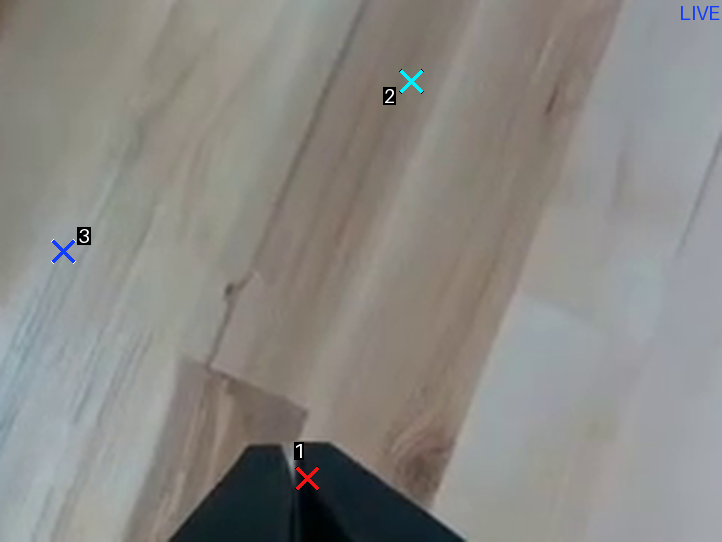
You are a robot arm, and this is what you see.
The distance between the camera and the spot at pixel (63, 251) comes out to 10.9 inches.
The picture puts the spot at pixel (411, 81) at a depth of 12.3 inches.
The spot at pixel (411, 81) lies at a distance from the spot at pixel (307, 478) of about 9.2 inches.
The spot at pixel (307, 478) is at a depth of 3.7 inches.
